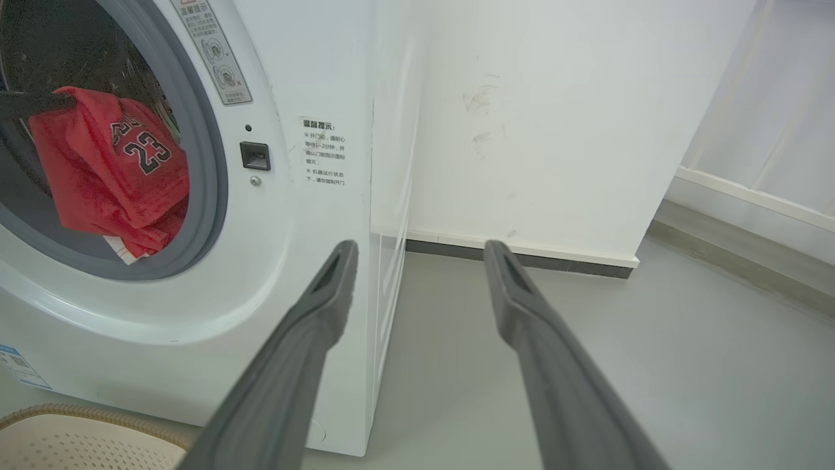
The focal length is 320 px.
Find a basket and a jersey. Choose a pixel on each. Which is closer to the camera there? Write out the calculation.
Basket: pixel (79, 438), depth ≈ 39.4 cm
Jersey: pixel (111, 170), depth ≈ 28.6 cm
Compare the depths: 28.6 < 39.4
Answer: jersey
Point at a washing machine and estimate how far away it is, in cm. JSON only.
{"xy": [306, 261], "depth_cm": 29.3}
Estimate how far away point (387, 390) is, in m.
0.616
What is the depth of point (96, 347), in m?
0.408
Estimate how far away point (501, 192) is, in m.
0.883
